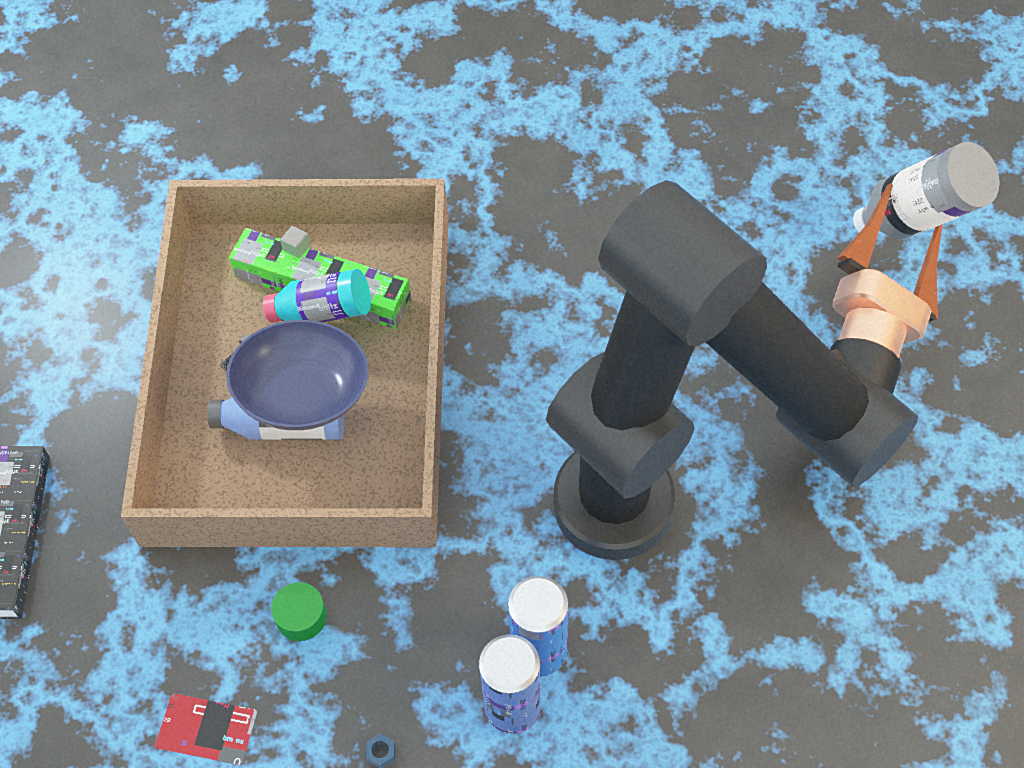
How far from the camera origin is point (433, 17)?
6.152 ft

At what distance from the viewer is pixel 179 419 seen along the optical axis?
161.2 cm

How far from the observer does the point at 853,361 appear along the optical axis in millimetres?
1480

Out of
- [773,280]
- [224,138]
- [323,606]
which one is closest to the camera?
[323,606]

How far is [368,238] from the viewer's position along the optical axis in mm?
1717

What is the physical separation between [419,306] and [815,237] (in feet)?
1.47

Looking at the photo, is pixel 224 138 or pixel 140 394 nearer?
pixel 140 394

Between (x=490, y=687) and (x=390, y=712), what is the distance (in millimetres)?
162

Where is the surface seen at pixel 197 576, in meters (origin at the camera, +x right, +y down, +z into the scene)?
(-0.313, 0.192, 1.530)

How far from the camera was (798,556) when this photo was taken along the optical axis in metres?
1.52

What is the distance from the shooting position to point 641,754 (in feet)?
4.70

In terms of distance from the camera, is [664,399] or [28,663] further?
[28,663]

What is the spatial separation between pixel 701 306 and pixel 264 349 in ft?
1.83

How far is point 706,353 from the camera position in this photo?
1.64 meters

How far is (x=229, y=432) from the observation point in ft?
5.26

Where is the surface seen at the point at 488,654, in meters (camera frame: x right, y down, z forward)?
(-0.021, 0.237, 1.344)

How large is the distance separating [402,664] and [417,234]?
0.50m
